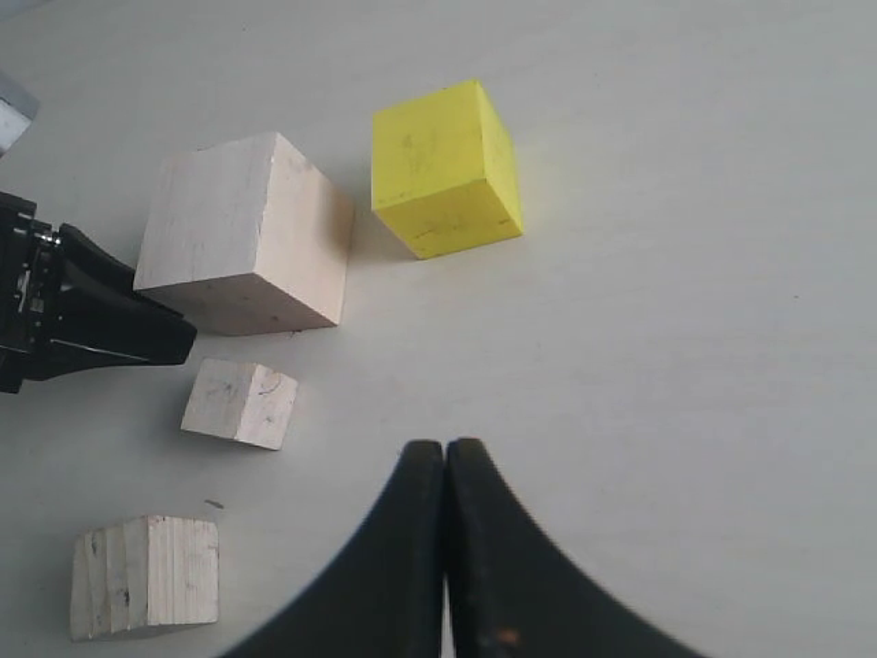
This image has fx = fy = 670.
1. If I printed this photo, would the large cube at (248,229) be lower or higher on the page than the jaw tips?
The large cube at (248,229) is higher in the photo.
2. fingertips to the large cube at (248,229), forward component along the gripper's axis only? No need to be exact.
Around 22 cm to go.
